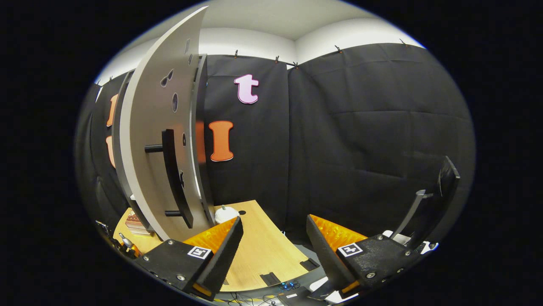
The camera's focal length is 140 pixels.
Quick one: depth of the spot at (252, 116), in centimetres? 40.5 cm
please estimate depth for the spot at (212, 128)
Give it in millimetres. 356 mm
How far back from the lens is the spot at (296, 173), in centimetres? 48.6 cm
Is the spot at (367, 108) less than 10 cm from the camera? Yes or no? No
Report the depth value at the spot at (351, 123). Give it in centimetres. 28.8 cm
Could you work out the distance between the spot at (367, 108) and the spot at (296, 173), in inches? 13.5 in
